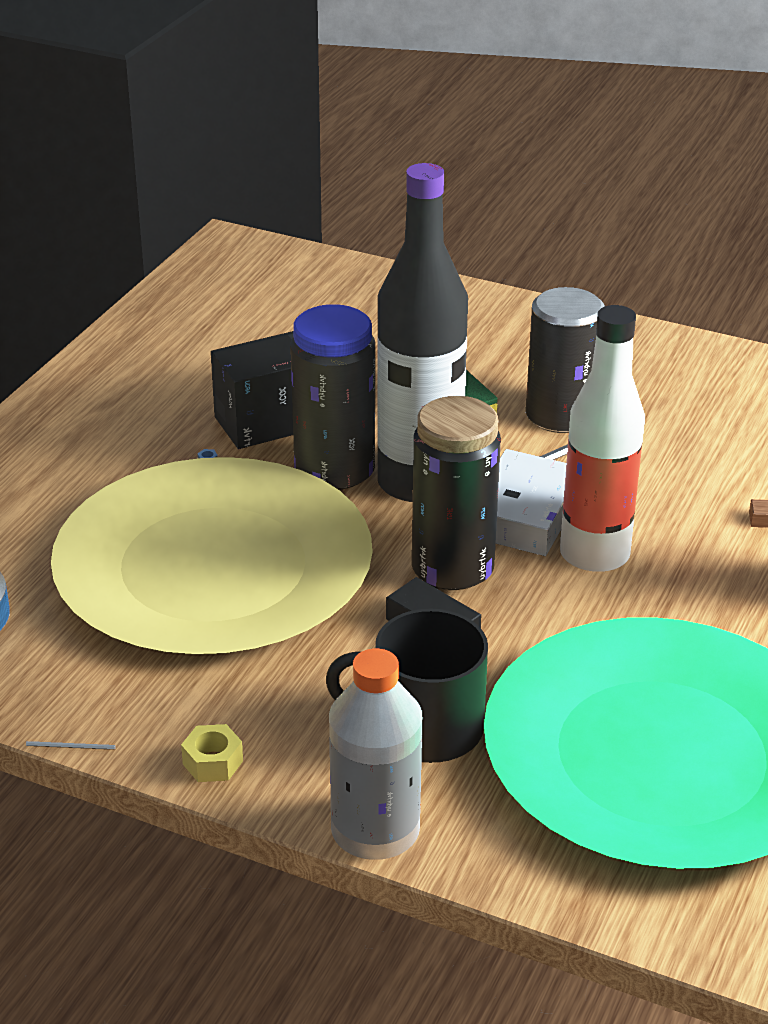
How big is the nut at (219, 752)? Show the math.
Actual span ~ 4.4 cm
Opposite edges: (182, 754), (242, 751)
Apparent span = sqrt((242 - 182)**2 + (754 - 751)**2) = 60 px
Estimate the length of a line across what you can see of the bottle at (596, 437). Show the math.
Actual span ~ 5.8 cm
Opposite edges: (569, 435), (641, 441)
Apparent span = sqrt((641 - 569)**2 + (441 - 435)**2) = 72 px
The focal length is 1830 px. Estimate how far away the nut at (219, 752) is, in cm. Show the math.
Depth = focal length * actual span / apparent span = 1830 * 4.4 / 60 = 134.2 cm
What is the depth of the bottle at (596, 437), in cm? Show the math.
Depth = focal length * actual span / apparent span = 1830 * 5.8 / 72 = 147.4 cm
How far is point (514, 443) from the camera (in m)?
1.686
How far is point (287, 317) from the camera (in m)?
1.867
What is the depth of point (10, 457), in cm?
166.5
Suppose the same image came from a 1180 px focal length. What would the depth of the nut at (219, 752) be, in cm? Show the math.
Depth = focal length * actual span / apparent span = 1180 * 4.4 / 60 = 86.5 cm
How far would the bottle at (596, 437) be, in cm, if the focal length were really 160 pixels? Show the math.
Depth = focal length * actual span / apparent span = 160 * 5.8 / 72 = 12.9 cm
